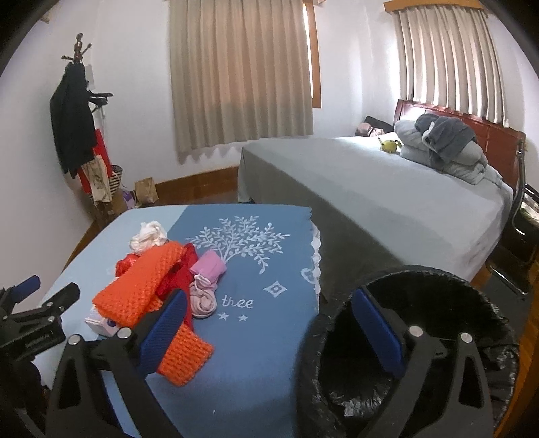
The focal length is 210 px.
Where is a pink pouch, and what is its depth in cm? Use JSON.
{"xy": [210, 267], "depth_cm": 27.7}
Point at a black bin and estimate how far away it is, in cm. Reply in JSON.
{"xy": [328, 365], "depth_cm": 18.9}
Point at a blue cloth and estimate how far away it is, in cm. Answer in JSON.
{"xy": [240, 394], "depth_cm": 16.4}
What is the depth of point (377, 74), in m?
2.088
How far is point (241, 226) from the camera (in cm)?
44.7
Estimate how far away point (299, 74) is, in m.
1.844
